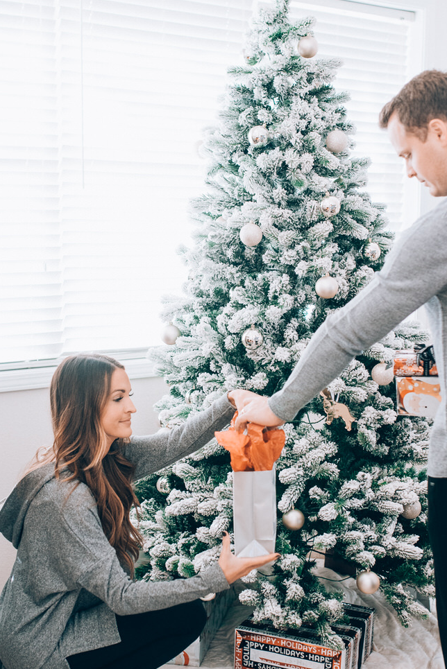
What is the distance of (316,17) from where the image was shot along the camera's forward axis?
376 cm

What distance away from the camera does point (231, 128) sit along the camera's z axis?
2.63m

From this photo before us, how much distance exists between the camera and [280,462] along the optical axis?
2487mm

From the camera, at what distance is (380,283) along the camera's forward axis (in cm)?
164

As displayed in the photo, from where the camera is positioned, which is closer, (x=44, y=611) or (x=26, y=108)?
(x=44, y=611)

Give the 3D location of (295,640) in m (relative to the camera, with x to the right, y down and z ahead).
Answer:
(0.21, 0.88, 2.45)

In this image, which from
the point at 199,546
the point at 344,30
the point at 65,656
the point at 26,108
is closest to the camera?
the point at 65,656

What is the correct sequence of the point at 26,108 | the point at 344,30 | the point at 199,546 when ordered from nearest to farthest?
1. the point at 199,546
2. the point at 26,108
3. the point at 344,30

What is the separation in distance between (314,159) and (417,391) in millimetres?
749

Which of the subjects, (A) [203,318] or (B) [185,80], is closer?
(A) [203,318]

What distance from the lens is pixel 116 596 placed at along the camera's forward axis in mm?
2019

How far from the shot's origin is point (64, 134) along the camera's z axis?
3.08m

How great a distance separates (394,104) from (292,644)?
153 cm

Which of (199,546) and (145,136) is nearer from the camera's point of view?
(199,546)

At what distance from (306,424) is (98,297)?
42.0 inches

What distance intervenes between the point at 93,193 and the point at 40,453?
1150mm

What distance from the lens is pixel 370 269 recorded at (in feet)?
8.56

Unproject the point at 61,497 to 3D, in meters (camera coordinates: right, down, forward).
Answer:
(-0.39, 0.40, 2.09)

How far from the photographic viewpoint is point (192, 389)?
8.74ft

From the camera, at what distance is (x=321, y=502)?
2474 millimetres

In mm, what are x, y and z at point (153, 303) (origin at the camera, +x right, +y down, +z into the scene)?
(-269, -120, 3343)

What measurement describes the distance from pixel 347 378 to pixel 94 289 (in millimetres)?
1100

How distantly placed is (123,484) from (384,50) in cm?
255
